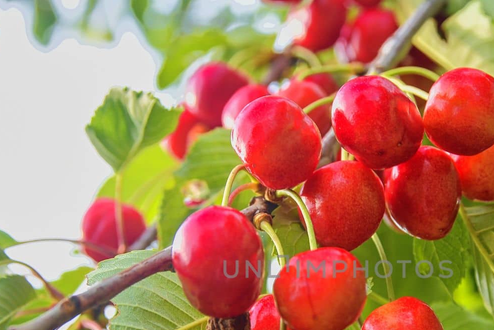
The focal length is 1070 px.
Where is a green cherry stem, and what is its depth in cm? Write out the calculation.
Pixel: (385, 265)
Opposite edges: (375, 233), (393, 299)
Apparent span = sqrt((393 - 375)^2 + (299 - 233)^2) = 68 px
True span ≈ 1.7 cm
Depth = focal length * true span / apparent span = 1070 * 1.7 / 68 = 26.8 cm
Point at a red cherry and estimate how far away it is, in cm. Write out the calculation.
Pixel: (219, 261)
Opposite edges: (208, 207), (229, 317)
Apparent span = sqrt((229 - 208)^2 + (317 - 207)^2) = 112 px
True span ≈ 2.2 cm
Depth = focal length * true span / apparent span = 1070 * 2.2 / 112 = 21.0 cm
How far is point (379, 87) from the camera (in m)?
0.23
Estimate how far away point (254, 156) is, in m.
0.23
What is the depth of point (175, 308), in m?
0.24
